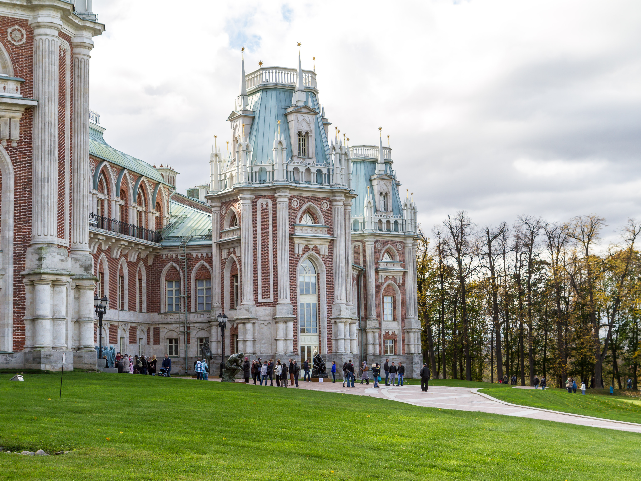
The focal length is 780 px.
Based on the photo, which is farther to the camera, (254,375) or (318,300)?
(318,300)

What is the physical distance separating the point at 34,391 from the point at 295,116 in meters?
33.4

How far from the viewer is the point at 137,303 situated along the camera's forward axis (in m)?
50.9

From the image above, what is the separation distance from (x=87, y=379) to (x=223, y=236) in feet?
90.0

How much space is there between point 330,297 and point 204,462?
37.6 m

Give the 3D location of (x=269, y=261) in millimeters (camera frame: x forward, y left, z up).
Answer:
(47318, 3091, -1286)

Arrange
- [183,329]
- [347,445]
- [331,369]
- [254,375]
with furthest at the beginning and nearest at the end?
[183,329], [331,369], [254,375], [347,445]

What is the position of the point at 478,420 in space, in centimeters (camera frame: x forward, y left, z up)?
(2024, -411, -467)

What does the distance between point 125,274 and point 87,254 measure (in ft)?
72.1

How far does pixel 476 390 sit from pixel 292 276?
1468cm

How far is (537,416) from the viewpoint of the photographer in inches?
955

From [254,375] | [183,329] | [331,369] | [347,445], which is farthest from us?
[183,329]

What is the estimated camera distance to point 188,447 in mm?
12730

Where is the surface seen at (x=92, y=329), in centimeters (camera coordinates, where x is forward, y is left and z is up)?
(2759, 804, -316)

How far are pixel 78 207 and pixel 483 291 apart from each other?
4054cm

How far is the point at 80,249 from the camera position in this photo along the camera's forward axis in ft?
90.9

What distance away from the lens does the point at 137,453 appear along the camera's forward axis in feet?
39.3

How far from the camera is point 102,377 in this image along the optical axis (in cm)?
2428

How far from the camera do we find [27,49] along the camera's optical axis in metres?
26.1

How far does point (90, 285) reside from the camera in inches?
1087

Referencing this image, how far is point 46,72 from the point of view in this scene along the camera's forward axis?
26063 millimetres

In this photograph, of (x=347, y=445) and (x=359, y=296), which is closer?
(x=347, y=445)

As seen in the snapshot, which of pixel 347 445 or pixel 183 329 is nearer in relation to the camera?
pixel 347 445
